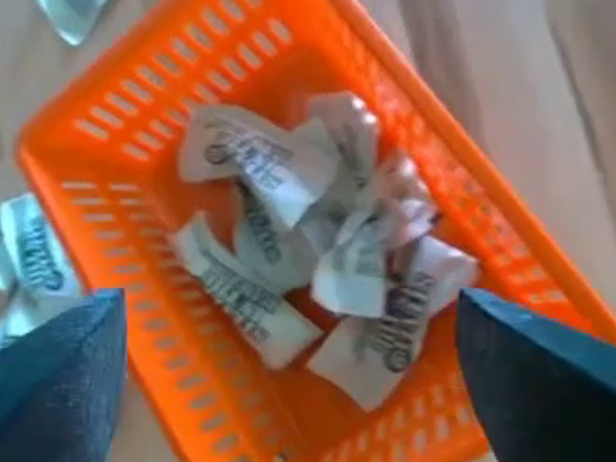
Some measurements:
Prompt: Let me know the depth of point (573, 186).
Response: 20.2 centimetres

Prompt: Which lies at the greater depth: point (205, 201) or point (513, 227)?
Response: point (205, 201)

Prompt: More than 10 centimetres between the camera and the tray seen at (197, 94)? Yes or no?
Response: yes

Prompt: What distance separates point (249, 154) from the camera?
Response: 20.6 centimetres

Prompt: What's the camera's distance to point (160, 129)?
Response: 22.3 centimetres

